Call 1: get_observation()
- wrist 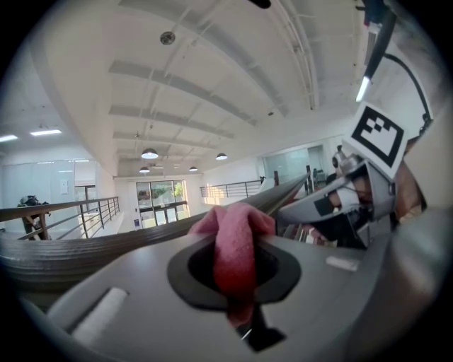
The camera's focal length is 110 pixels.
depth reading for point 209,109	352 cm
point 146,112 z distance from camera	274 cm
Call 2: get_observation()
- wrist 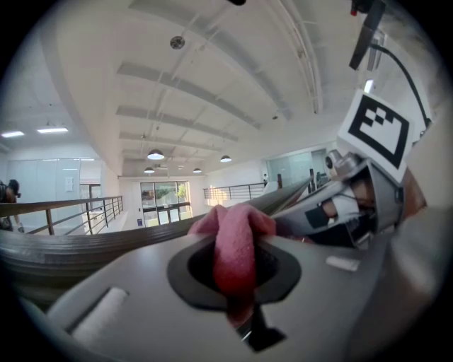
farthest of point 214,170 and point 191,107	Point 214,170
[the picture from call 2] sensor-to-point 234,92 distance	281 cm
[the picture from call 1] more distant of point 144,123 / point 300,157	Point 300,157
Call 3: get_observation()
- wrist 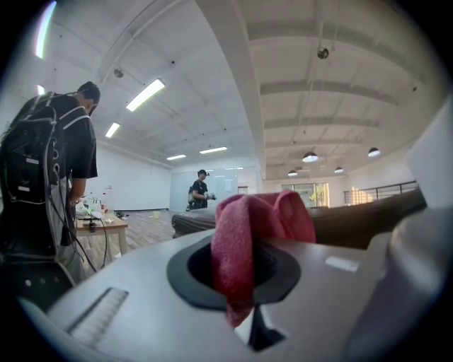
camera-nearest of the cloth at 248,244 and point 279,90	The cloth at 248,244
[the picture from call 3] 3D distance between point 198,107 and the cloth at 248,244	379 cm
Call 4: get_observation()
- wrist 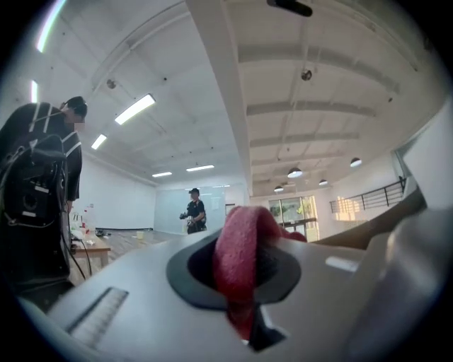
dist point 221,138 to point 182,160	228 cm
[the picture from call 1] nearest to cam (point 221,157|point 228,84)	Point 228,84
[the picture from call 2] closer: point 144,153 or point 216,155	Point 144,153
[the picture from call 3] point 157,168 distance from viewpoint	545 cm
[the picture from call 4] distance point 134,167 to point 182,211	332 cm
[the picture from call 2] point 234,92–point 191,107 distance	152 cm
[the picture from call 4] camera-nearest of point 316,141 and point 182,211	Point 316,141
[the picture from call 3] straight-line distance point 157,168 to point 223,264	675 cm
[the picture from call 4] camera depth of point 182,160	484 cm
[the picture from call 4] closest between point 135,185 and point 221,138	Point 221,138
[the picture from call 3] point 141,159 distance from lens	455 cm
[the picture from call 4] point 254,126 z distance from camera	335 cm
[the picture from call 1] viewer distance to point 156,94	224 cm
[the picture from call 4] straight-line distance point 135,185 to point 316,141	875 cm
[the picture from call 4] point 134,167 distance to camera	433 cm
